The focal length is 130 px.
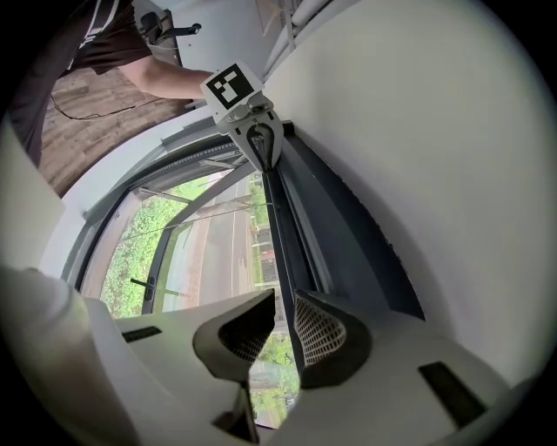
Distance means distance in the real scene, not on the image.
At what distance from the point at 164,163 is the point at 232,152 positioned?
31.4 centimetres

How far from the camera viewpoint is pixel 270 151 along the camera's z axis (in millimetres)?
233

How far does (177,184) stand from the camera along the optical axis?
0.510m

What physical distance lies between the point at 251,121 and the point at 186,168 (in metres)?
0.439

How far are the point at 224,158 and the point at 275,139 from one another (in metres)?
0.348

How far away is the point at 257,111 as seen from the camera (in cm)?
17.4

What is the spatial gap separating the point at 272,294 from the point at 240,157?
0.531 metres

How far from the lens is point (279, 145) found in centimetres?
22.8

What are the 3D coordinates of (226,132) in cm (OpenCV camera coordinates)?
(-9.5, -16.3, 19.2)

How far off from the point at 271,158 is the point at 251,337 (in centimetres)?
26.2

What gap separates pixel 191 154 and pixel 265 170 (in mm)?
417

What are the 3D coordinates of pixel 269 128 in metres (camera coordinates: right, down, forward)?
(-0.021, -0.176, 0.205)

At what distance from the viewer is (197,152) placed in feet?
1.408

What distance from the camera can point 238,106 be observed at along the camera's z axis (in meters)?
0.162

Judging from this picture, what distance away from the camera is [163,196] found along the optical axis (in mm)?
510

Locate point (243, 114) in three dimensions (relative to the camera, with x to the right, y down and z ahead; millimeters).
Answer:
(-61, -183, 173)

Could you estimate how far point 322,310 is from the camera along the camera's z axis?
67mm

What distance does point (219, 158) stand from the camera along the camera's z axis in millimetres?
463
